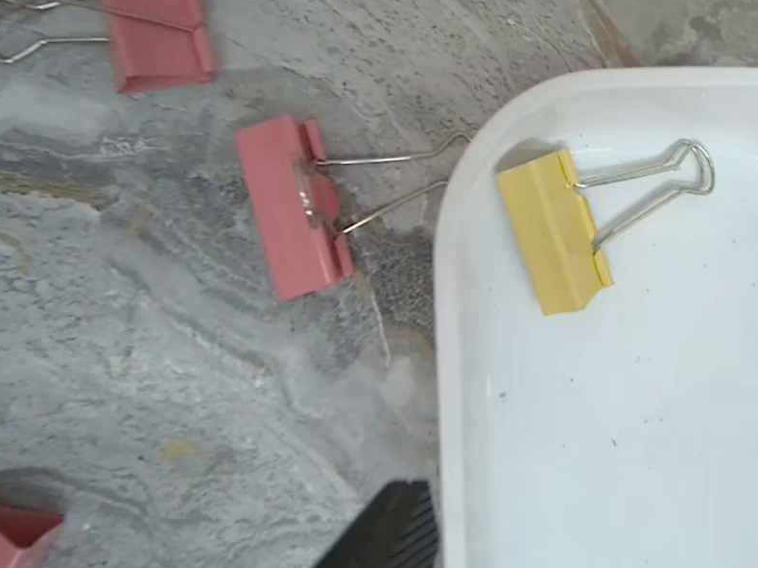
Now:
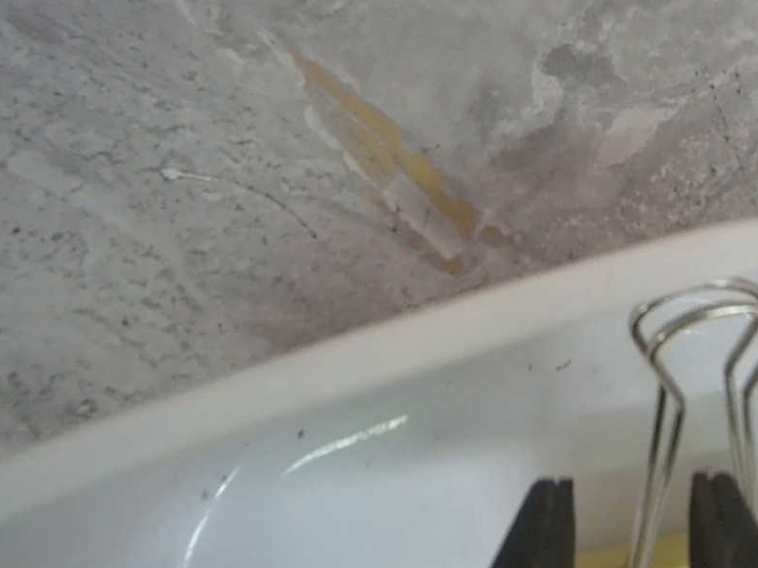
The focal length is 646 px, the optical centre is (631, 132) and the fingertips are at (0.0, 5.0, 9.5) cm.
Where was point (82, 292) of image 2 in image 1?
[458, 66]
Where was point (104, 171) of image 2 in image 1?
[480, 10]
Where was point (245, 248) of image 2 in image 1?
[537, 68]
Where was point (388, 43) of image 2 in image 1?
out of view
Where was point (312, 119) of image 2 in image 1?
[580, 15]
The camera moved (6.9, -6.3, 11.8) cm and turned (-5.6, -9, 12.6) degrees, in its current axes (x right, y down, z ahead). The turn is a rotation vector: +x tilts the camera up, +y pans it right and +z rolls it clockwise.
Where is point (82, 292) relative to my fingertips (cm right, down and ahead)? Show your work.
Match in image 1: (458, 66)
Lens distortion: small
Without the rotation = (458, 66) rotated by (5.6, 9, -12.6) degrees = (544, 33)
Disparity in x = 544 - 82 = 462 px
Pixels from centre = 544 - 631 = -87 px
Depth = (focal length * move right - pixels from centre * move ahead) / disparity = (646 * 6.9 - (-87) * 11.8) / 462 = (4457.4 - (-1026.6)) / 462 = 5484 / 462 = 11.9 cm
Right of the camera ~ -10.1 cm
Down from the camera ~ 2.7 cm
Offset = (right, down, depth) - fingertips = (-10.1, 2.7, 11.9) - (0.0, 5.0, 9.5) = (-10.1, -2.3, 2.4) cm
Between the fingers? no
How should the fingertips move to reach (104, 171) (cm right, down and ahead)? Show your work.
Match in image 1: (480, 10)
Lens distortion: small
Without the rotation = (480, 10) rotated by (5.6, 9, -12.6) degrees = (552, -27)
Disparity in x = 552 - 104 = 448 px
Pixels from centre = 552 - 631 = -79 px
Depth = (focal length * move right - pixels from centre * move ahead) / disparity = (646 * 6.9 - (-79) * 11.8) / 448 = (4457.4 - (-932.2)) / 448 = 5389.6 / 448 = 12.0 cm
Right of the camera = (x - centre x) * depth / focal length = (104 - 631) * 12.0 / 646 = -9.8 cm
Down from the camera = (y - centre y) * depth / focal length = (171 - 132) * 12.0 / 646 = 0.7 cm
Offset = (right, down, depth) - fingertips = (-9.8, 0.7, 12.0) - (0.0, 5.0, 9.5) = (-9.8, -4.3, 2.5) cm
Between the fingers? no
